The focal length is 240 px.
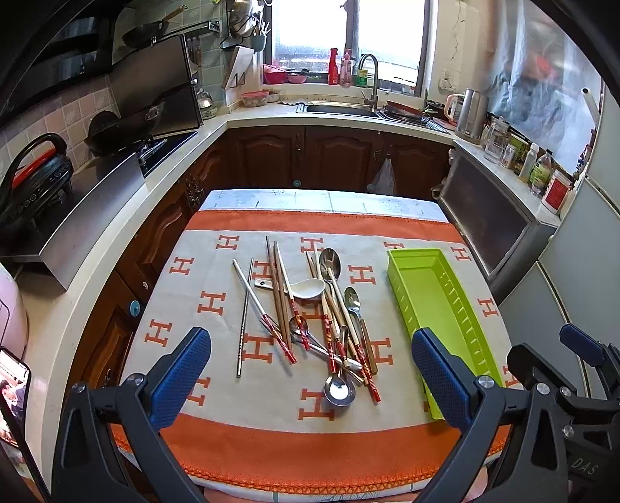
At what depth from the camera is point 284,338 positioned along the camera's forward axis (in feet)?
1.080

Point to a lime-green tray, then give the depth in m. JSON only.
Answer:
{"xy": [441, 313], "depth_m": 0.363}

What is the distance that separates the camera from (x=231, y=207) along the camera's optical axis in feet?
1.854

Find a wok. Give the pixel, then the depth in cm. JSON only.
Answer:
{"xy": [128, 128], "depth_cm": 48.0}

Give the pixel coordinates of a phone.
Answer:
(13, 398)

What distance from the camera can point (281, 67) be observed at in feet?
3.807

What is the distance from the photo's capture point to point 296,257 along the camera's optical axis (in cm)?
44.7

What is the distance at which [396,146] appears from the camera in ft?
3.121

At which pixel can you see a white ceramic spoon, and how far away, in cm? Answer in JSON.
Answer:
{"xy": [305, 288], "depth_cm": 39.2}

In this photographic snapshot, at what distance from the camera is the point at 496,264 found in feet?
2.200

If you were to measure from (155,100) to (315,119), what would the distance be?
64.3 centimetres

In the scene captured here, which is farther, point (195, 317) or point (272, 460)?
point (195, 317)

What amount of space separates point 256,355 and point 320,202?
0.402 meters

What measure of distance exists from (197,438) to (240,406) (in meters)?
0.079

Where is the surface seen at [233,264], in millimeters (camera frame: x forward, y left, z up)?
(429, 140, -4)

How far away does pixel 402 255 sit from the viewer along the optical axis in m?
0.410

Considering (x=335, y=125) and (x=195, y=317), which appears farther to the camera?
(x=335, y=125)

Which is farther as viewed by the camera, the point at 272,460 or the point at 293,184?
the point at 293,184

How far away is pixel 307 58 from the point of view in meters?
1.115

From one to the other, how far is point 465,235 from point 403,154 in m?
0.467

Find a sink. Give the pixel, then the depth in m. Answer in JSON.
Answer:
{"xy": [341, 108], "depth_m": 1.095}

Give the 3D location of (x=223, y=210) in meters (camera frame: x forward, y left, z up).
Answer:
(0.543, 0.207, 0.126)
